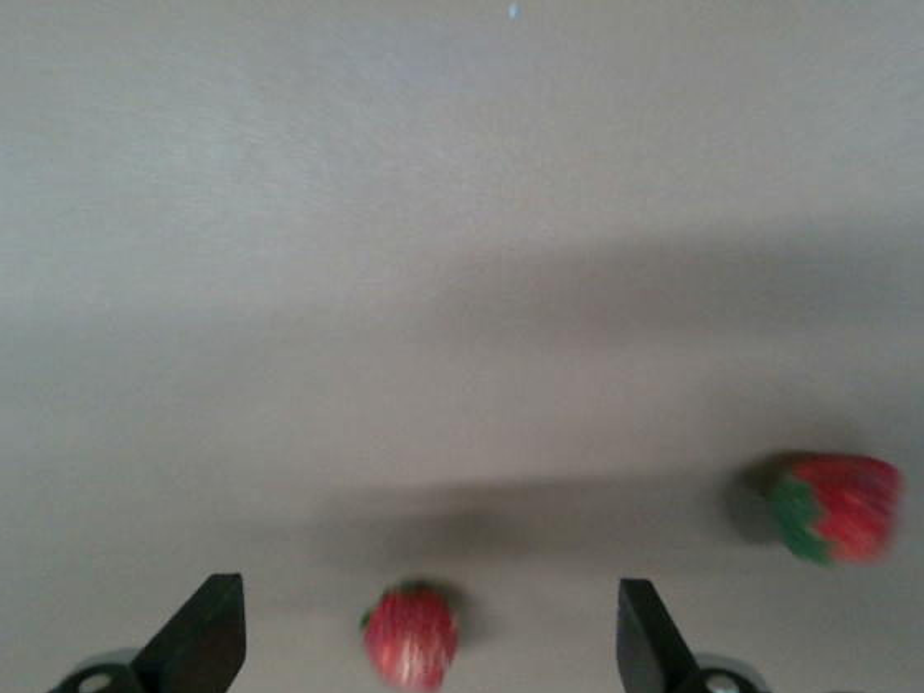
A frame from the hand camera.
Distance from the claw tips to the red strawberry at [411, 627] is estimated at 5.7 centimetres.
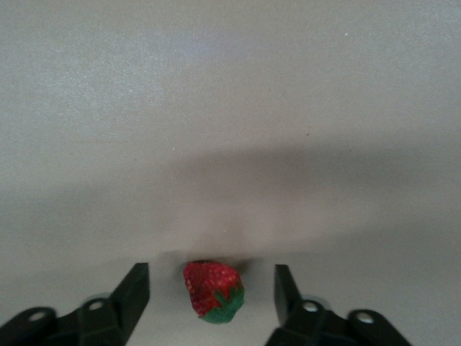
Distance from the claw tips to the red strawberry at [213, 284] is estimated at 0.6 centimetres.
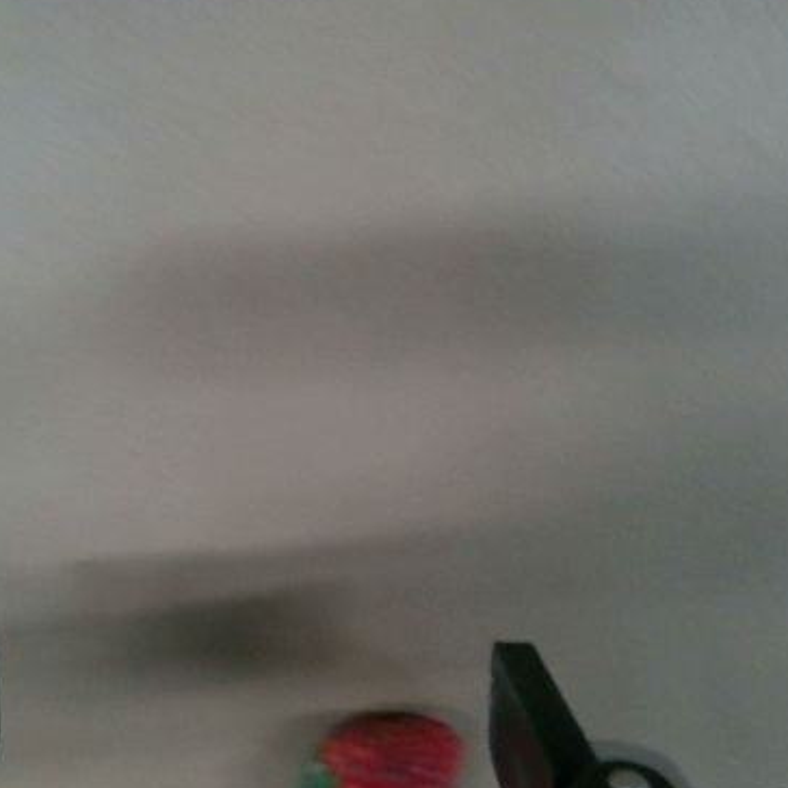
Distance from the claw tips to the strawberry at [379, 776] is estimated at 4.9 centimetres.
